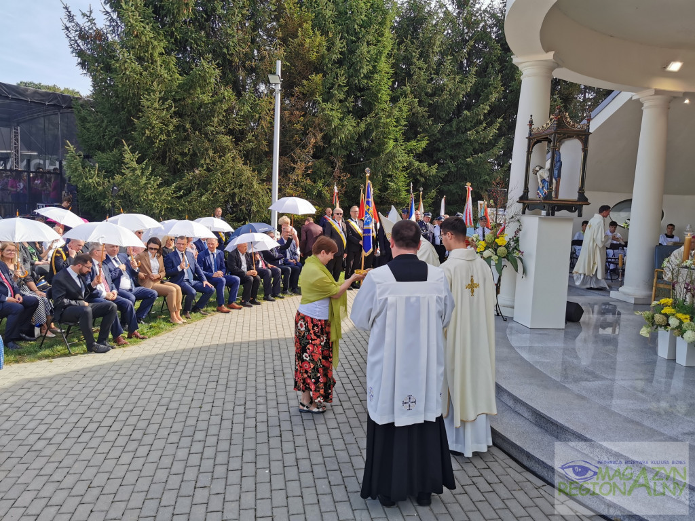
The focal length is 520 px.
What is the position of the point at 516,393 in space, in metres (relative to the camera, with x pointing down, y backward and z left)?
(1.35, -5.24, -1.72)

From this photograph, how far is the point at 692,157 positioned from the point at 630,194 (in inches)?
110

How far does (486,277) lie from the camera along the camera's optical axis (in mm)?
4594

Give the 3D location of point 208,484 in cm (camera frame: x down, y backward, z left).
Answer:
(178, -411, 111)

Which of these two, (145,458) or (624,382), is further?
(624,382)

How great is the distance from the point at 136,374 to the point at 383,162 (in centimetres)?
1842

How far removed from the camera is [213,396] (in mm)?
6027

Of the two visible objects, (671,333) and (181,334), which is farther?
(181,334)

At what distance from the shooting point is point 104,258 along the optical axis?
26.1 ft

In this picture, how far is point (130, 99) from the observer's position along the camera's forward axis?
1781 centimetres

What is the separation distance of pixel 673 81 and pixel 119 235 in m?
10.6

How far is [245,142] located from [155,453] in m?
16.7

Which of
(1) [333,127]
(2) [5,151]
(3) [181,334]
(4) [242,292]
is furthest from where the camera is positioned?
(1) [333,127]

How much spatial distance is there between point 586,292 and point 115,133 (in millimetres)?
16153

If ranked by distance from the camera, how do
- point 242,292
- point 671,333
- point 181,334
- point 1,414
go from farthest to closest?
1. point 242,292
2. point 181,334
3. point 671,333
4. point 1,414

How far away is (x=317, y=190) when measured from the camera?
21625 mm

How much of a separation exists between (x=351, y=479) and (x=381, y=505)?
17.2 inches

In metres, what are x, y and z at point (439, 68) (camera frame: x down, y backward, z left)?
(-10.33, -27.77, -4.93)

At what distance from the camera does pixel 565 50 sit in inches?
364

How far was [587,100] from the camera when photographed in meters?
29.7

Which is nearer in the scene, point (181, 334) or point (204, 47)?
point (181, 334)

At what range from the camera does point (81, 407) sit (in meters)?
5.62

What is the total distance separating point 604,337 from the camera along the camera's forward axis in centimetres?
770
